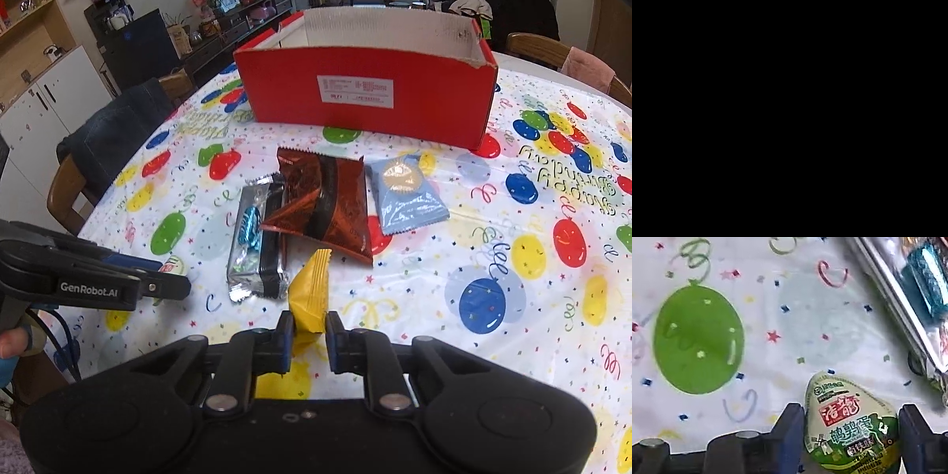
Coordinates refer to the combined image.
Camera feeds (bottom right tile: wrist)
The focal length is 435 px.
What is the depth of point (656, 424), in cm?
17.3
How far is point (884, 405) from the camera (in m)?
0.156
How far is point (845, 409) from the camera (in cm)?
15.1
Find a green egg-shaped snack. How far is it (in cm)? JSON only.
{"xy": [852, 438], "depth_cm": 14.4}
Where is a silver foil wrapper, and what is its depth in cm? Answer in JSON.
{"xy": [914, 284], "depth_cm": 20.6}
